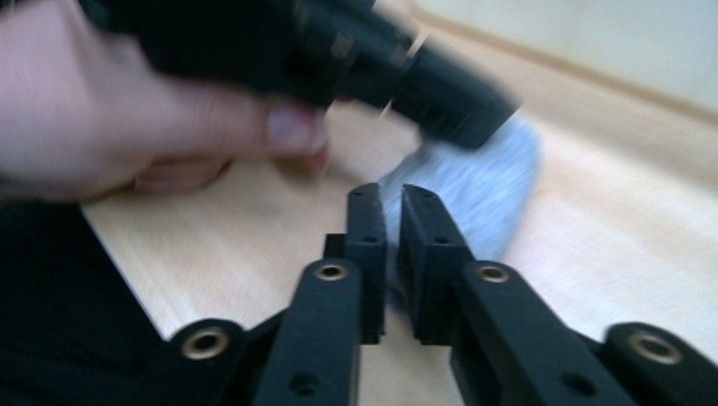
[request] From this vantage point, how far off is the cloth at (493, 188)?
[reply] approx. 4.7 inches
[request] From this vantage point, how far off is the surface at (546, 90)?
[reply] approx. 7.3 inches
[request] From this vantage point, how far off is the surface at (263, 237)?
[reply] approx. 5.9 inches
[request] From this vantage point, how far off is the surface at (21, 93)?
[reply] approx. 4.2 inches
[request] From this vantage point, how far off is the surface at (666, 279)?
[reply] approx. 4.8 inches
